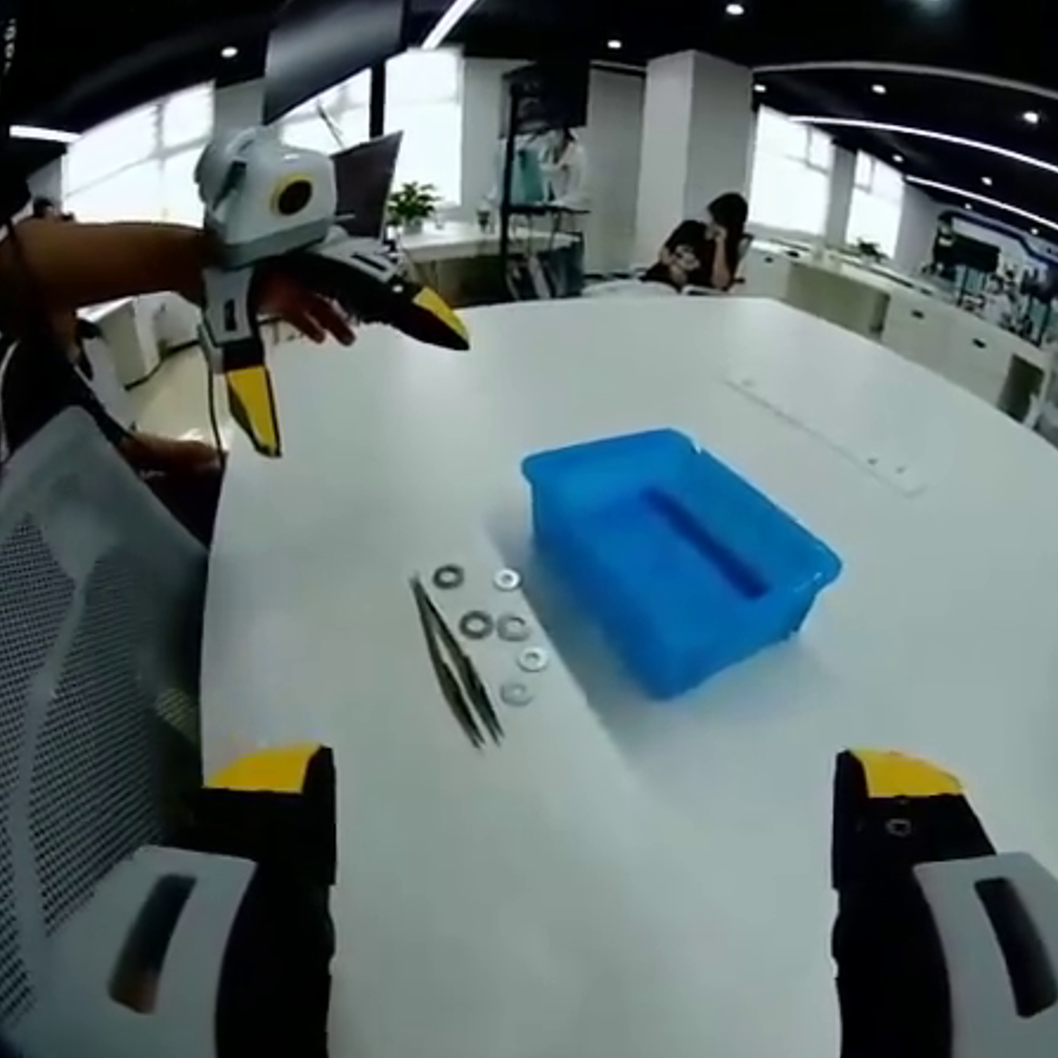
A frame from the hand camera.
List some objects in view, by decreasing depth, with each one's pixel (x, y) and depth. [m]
1. black monitor: [966, 252]; 2.885 m
2. green potted plant: [413, 204]; 2.612 m
3. white cabinet: [978, 356]; 1.755 m
4. black monitor: [363, 173]; 0.737 m
5. blue plastic bin: [687, 569]; 0.313 m
6. metal washer: [512, 626]; 0.271 m
7. metal tweezers: [465, 692]; 0.234 m

